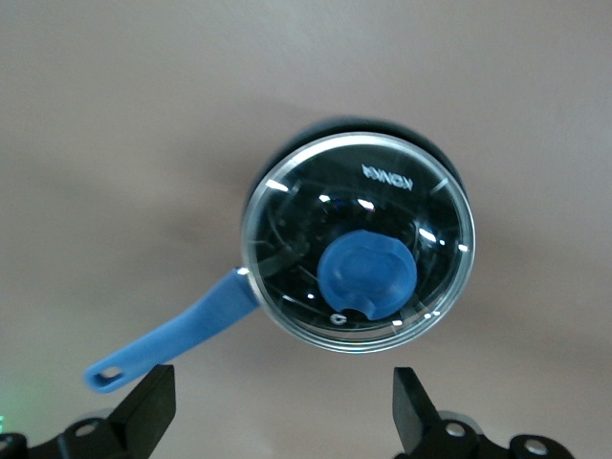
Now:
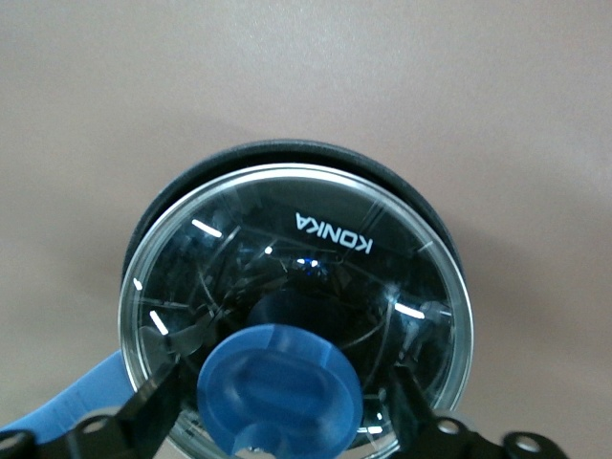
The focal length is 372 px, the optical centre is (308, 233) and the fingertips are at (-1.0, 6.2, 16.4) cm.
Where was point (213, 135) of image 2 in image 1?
[281, 115]
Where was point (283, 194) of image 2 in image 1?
[355, 153]
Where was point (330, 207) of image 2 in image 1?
[384, 160]
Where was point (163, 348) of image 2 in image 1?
[275, 262]
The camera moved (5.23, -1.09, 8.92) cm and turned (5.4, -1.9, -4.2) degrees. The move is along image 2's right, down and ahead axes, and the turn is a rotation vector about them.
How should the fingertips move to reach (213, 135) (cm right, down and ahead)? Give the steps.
Same point in image 1: (281, 115)
Lens distortion: small
Without the rotation = (281, 115) rotated by (-5.4, 1.9, 4.2) degrees = (301, 152)
Shift in x = 301 - 213 = 88 px
Pixels from centre = 301 - 308 = -7 px
Depth = (focal length × move right - pixels from centre × move ahead) / shift = (372 × 5.23 - (-7) × 8.92) / 88 = (1945.56 - (-62.44)) / 88 = 2008 / 88 = 22.8 cm
Right of the camera = (x - centre x) × depth / focal length = (213 - 308) × 22.8 / 372 = -5.8 cm
Down from the camera = (y - centre y) × depth / focal length = (135 - 233) × 22.8 / 372 = -6.0 cm
Offset = (right, down, depth) - fingertips = (-5.8, -6.0, 22.8) - (-1.0, 6.2, 16.4) = (-4.8, -12.2, 6.4) cm
Between the fingers? no
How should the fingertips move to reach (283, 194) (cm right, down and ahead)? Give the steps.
Same point in image 1: (355, 153)
Lens distortion: small
Without the rotation = (355, 153) rotated by (-5.4, 1.9, 4.2) degrees = (371, 193)
Shift in x = 371 - 283 = 88 px
Pixels from centre = 371 - 308 = 63 px
Depth = (focal length × move right - pixels from centre × move ahead) / shift = (372 × 5.23 - 63 × 8.92) / 88 = (1945.56 - 561.96) / 88 = 1383.6 / 88 = 15.7 cm
Right of the camera = (x - centre x) × depth / focal length = (283 - 308) × 15.7 / 372 = -1.1 cm
Down from the camera = (y - centre y) × depth / focal length = (194 - 233) × 15.7 / 372 = -1.6 cm
Offset = (right, down, depth) - fingertips = (-1.1, -1.6, 15.7) - (-1.0, 6.2, 16.4) = (-0.1, -7.8, -0.7) cm
Between the fingers? no
